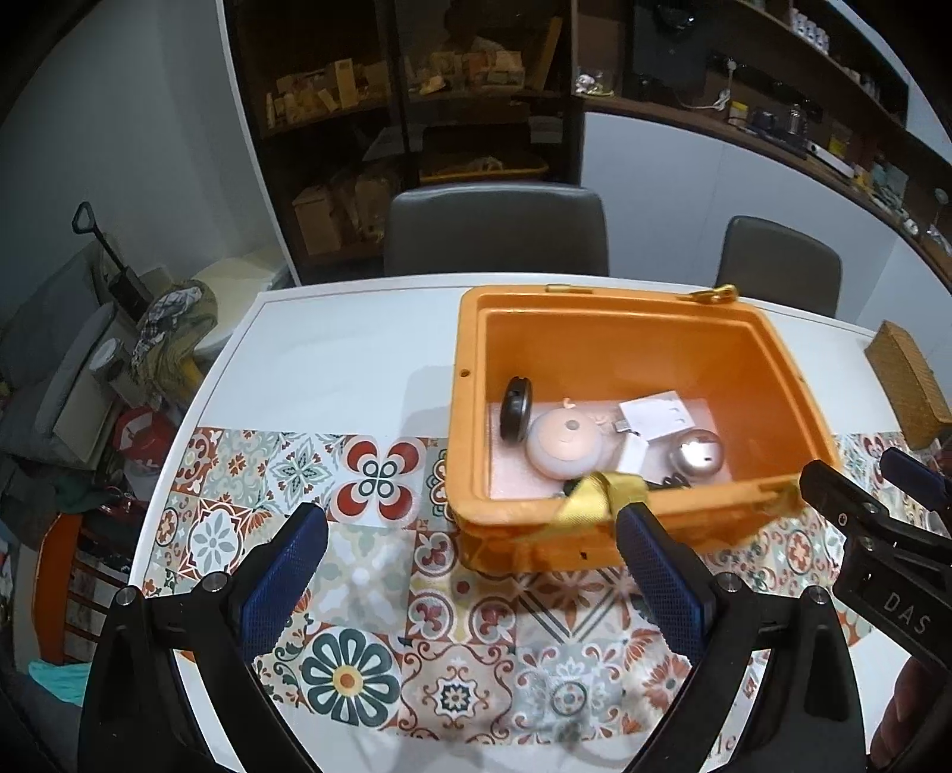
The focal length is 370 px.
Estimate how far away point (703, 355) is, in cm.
31.1
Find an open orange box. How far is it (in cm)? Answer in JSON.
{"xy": [470, 381], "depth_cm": 22.9}
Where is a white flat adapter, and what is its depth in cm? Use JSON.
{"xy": [655, 414], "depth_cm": 34.0}
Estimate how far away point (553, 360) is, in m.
0.328
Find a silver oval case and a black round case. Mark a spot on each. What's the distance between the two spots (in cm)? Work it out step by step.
Silver oval case: pixel (698, 455), depth ≈ 29.8 cm
Black round case: pixel (515, 409), depth ≈ 31.5 cm
Offset in the image plane ≈ 18.3 cm
Depth offset = 31.5 − 29.8 = 1.7 cm
Straight-line distance = √(offset in the image plane² + depth offset²) = √(18.3² + 1.7²) = 18.4 cm
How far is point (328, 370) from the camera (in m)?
0.446
